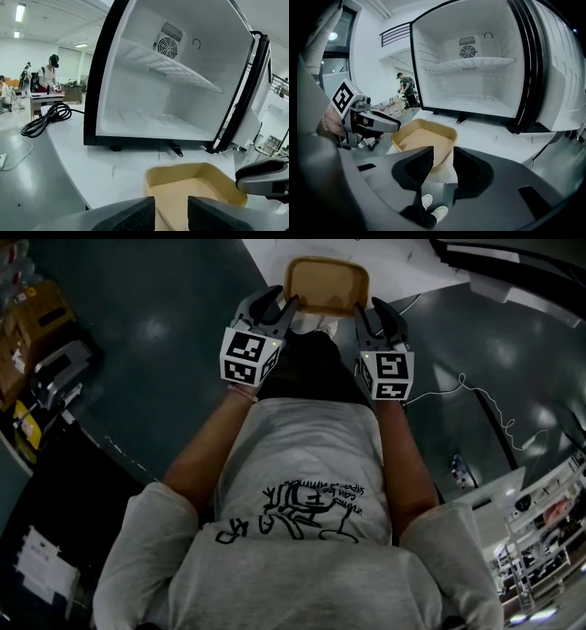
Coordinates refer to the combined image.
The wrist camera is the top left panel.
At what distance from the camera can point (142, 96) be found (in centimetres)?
43.3

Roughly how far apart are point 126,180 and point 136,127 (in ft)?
0.408

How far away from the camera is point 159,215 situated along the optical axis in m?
0.083

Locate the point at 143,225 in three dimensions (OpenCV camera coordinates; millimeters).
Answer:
(-6, 82, 62)

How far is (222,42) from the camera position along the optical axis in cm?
36.7

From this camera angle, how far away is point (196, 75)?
0.286m

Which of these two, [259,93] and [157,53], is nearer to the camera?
[157,53]

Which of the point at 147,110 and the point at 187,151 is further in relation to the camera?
the point at 147,110

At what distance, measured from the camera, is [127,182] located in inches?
6.72

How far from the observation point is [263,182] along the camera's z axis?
8.5cm

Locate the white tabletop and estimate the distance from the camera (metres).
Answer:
(116, 172), 0.188 metres

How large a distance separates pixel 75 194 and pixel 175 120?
1.273 ft

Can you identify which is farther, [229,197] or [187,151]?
[187,151]

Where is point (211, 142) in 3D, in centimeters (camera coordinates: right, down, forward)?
(24.1, 9.3, 35.7)

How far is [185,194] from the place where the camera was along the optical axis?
0.418 feet

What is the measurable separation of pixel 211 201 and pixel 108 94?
39.0 cm

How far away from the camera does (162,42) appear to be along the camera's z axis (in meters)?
0.386

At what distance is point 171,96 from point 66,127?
0.392 meters
